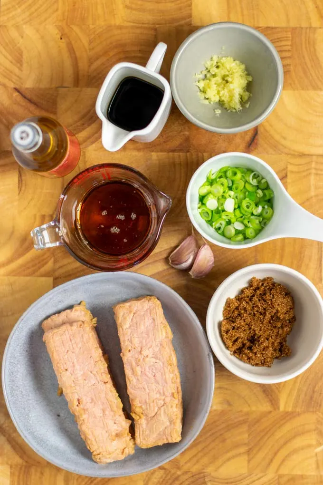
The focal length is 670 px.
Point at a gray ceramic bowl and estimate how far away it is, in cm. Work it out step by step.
Pixel: (239, 51)
Endpoints: (170, 83), (281, 67)
Apparent size = √((281 − 170)² + (83 − 67)²) = 112 px
Physical size ≈ 9.1 cm
Distance from the camera = focal length × physical size ÷ apparent size = 670 × 9.1 ÷ 112 = 54.4 cm
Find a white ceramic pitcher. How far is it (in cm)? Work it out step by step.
Pixel: (109, 88)
Endpoints: (112, 150), (159, 42)
Apparent size = √((159 − 112)² + (150 − 42)²) = 118 px
Physical size ≈ 9.2 cm
Distance from the camera = focal length × physical size ÷ apparent size = 670 × 9.2 ÷ 118 = 52.2 cm
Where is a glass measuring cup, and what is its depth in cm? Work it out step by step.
Pixel: (71, 218)
Endpoints: (33, 241), (167, 195)
Apparent size = √((167 − 33)² + (241 − 195)²) = 142 px
Physical size ≈ 11.3 cm
Distance from the camera = focal length × physical size ÷ apparent size = 670 × 11.3 ÷ 142 = 53.3 cm
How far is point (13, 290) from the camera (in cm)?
58.2
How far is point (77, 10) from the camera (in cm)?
57.9
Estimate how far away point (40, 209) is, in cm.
58.0
